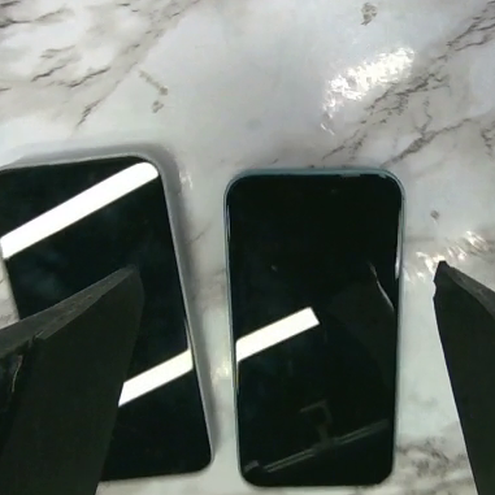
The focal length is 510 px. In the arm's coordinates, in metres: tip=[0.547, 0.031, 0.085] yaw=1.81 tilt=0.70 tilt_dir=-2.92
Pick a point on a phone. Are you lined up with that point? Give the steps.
Phone: at (313, 235)
Spot straight below the gripper: (289, 238)
Error right in the picture ≈ 0.010 m
Error up in the picture ≈ 0.002 m
Picture right, in the arm's axes = (cos(yaw), sin(yaw)) = (cos(1.81), sin(1.81)) = (-0.237, 0.972)
Picture up, in the arm's axes = (-sin(yaw), cos(yaw)) = (-0.972, -0.237)
Move = error right * picture right + error up * picture up = 0.010 * (-0.237, 0.972) + 0.002 * (-0.972, -0.237) = (-0.004, 0.009) m
Goal = tip + move = (0.547, 0.031) + (-0.004, 0.009) = (0.543, 0.040) m
Length of the move = sqrt((-0.004)^2 + 0.009^2) = 0.010 m
Lined up (within 0.02 m)? 0.010 < 0.02, so yes
